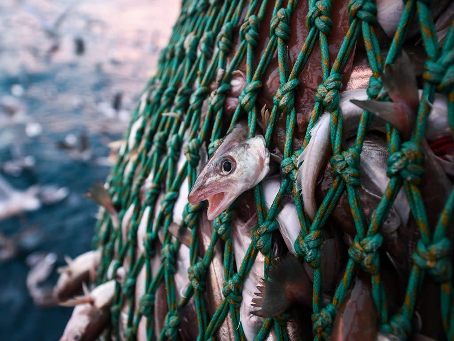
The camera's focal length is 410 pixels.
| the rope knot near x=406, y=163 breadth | 0.027 m |
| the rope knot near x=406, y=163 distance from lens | 0.333 m |
